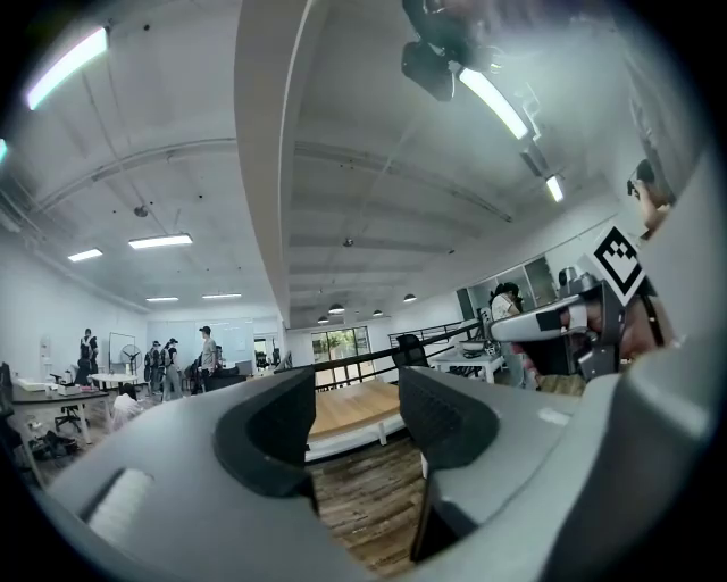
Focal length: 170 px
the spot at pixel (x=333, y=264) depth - 588 cm
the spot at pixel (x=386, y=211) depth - 371 cm
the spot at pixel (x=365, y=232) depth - 444 cm
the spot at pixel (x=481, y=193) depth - 319 cm
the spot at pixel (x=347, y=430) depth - 85 cm
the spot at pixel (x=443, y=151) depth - 216 cm
